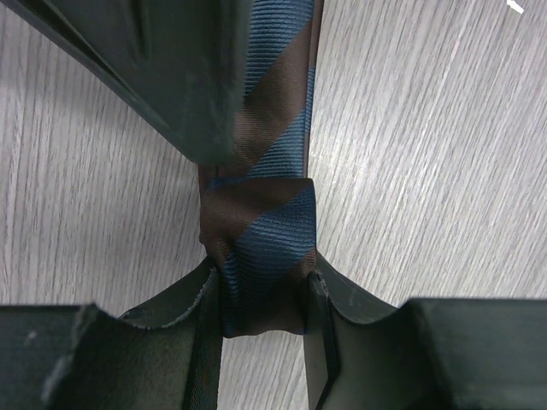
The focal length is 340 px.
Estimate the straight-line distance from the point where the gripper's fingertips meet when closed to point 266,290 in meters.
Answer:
0.039

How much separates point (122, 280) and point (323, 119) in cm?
11.7

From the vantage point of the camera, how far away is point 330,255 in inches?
6.28

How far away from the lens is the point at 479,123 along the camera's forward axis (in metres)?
0.150

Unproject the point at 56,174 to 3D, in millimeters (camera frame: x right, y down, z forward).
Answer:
(-92, -14, 141)

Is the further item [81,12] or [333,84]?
[333,84]

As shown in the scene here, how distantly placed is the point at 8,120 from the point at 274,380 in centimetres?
17.0

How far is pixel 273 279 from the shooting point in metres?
0.111

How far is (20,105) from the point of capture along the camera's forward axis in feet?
0.437

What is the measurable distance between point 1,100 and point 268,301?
0.432 ft

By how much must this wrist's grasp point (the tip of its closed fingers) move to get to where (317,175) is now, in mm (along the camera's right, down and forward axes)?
(23, -32, 1)

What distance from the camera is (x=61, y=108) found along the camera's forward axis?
13.5cm

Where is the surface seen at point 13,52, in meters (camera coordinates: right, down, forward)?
(-0.101, -0.060, 0.129)

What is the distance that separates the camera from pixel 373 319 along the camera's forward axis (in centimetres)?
3.4

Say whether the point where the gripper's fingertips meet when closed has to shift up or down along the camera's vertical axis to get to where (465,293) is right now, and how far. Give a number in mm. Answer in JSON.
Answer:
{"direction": "down", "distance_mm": 26}

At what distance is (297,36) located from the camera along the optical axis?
0.117 metres

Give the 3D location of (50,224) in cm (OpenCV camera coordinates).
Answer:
(-9.8, 0.8, 14.5)

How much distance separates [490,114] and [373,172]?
5.9cm

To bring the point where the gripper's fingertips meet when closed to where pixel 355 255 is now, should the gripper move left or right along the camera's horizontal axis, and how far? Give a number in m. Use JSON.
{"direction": "right", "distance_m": 0.042}

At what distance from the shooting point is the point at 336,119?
5.70 inches

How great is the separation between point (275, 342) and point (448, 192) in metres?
0.111

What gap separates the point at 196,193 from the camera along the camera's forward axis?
148mm

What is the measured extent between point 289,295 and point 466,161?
0.117 m

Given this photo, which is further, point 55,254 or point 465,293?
point 465,293

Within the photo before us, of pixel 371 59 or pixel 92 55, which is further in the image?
pixel 371 59

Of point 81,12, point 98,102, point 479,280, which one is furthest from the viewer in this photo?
point 479,280

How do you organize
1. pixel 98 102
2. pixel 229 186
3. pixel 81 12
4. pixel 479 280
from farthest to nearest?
pixel 479 280
pixel 98 102
pixel 229 186
pixel 81 12
